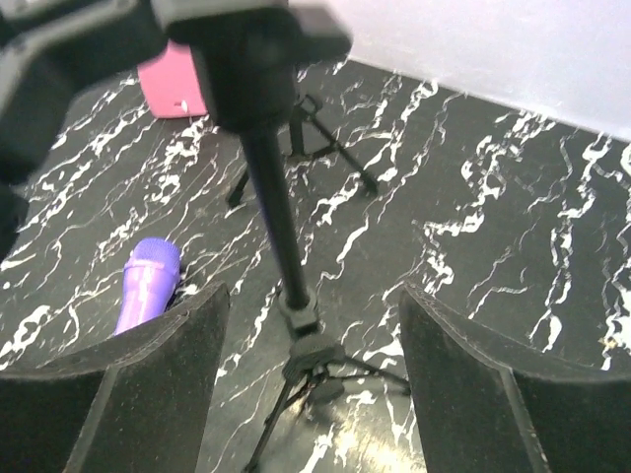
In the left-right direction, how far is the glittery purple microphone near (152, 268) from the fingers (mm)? Left by 142 mm
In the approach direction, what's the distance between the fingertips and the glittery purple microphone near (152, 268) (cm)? 11.8 cm
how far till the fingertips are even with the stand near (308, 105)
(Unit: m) 0.268 m
